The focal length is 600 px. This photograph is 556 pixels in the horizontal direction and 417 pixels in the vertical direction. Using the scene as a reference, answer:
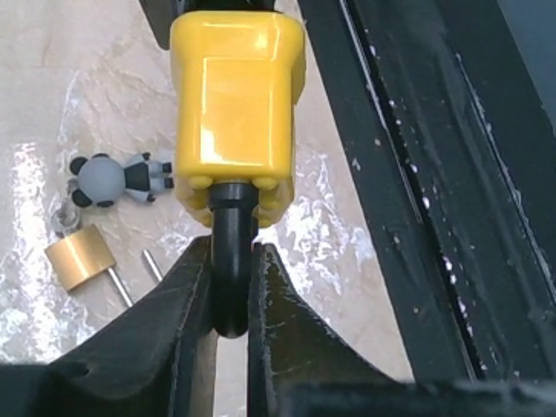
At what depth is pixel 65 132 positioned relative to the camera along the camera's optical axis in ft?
1.156

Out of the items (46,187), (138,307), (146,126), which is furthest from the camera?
(146,126)

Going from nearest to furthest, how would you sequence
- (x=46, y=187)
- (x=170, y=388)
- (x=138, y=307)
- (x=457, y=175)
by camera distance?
1. (x=170, y=388)
2. (x=138, y=307)
3. (x=46, y=187)
4. (x=457, y=175)

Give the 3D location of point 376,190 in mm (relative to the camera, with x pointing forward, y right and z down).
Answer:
(384, 63, -12)

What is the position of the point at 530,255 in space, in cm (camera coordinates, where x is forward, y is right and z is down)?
(38.2, 15.9, 2.9)

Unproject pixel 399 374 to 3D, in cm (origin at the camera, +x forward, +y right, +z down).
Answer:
(34.8, 6.9, 9.4)

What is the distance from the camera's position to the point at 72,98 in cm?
36.0

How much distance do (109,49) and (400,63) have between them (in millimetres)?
197

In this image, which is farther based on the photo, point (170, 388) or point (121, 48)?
point (121, 48)

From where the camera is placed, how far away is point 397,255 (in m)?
0.375

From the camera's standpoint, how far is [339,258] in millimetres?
363

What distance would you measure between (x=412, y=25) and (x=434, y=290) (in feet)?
0.618

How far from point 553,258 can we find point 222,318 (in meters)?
0.322

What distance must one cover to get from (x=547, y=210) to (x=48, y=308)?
310 mm

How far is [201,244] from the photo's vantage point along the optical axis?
0.142 metres

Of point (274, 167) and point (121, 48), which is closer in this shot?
point (274, 167)

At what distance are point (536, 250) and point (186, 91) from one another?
0.325m

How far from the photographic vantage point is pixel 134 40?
1.248 ft

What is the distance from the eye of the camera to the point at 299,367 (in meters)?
0.078

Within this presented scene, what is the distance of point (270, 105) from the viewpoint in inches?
4.53

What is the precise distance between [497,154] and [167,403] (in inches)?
14.31

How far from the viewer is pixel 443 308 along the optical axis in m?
0.368

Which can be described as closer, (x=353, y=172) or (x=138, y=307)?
(x=138, y=307)
